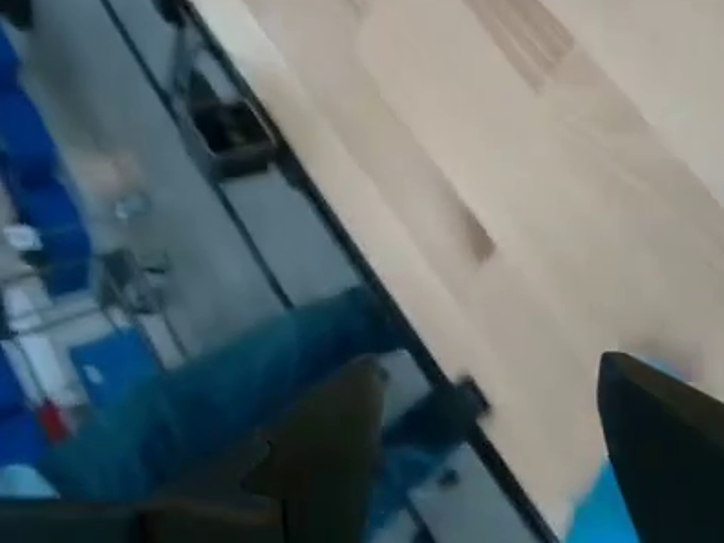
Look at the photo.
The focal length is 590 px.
(1) does the point at <172, 282> sit closer to the lens than the point at <273, 220> does
Solution: Nope
(2) Tell me how far it is between the point at <483, 419> and the point at <123, 465>. Answer in meters.
Solution: ~0.52 meters
(3) What's the as-the-crow-flies distance from the point at <273, 220> to the point at <176, 158> in meters?
Solution: It comes to 0.74 meters.
(4) The point at <123, 465> or the point at <715, 527>, which one's closer?
Solution: Pretty sure it's the point at <715, 527>.
(5) Need the farther of the point at <483, 419> and the point at <176, 158> from the camera.
Solution: The point at <176, 158> is farther.
